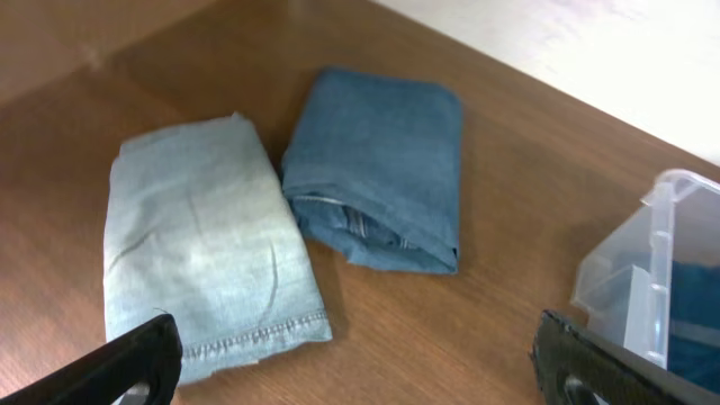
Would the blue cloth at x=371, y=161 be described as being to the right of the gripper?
Yes.
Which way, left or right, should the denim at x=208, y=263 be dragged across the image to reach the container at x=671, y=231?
Right.
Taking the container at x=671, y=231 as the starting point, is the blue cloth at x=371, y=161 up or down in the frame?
Up.
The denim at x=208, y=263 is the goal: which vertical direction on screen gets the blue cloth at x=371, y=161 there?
Down.
